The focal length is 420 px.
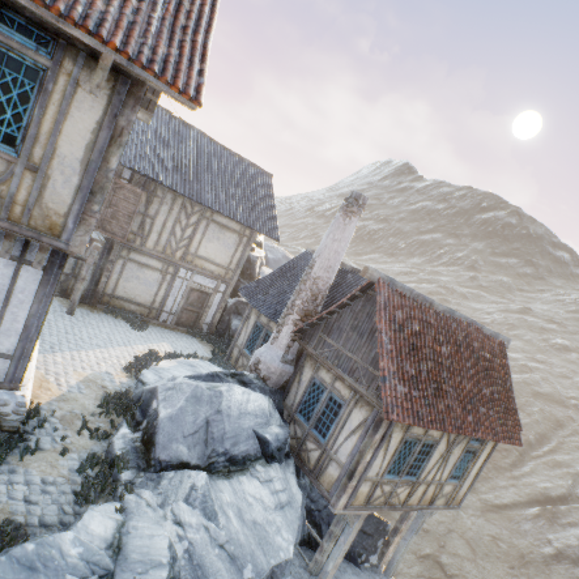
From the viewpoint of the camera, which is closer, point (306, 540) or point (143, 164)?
point (306, 540)

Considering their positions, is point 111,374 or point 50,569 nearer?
point 50,569

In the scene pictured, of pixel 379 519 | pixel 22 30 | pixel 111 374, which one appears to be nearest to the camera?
pixel 22 30

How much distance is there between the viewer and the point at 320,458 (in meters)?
11.5

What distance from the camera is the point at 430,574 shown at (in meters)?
23.7

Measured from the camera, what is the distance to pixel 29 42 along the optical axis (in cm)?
609

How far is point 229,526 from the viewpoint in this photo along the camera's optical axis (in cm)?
772

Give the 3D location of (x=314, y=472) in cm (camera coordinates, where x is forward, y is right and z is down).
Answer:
(1148, 70, 523)

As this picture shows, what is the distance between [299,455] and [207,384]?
3566 millimetres

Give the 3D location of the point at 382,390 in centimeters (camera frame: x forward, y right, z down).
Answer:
(1005, 225, 248)

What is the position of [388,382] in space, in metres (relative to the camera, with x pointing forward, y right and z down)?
(10.28, 2.46, 2.34)

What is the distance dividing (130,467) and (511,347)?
60.4 metres

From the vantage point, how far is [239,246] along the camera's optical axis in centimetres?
2026

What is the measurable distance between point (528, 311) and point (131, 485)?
78.6 meters

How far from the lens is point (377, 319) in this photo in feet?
36.1

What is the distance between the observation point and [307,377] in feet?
42.4

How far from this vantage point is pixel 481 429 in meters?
12.5

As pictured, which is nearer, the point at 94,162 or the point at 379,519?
the point at 94,162

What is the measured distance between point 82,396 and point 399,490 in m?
9.16

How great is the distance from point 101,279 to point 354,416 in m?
12.1

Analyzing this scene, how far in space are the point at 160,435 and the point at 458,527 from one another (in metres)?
27.2

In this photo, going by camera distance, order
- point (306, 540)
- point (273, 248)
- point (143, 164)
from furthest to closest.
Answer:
point (273, 248)
point (143, 164)
point (306, 540)

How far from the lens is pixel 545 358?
183 feet
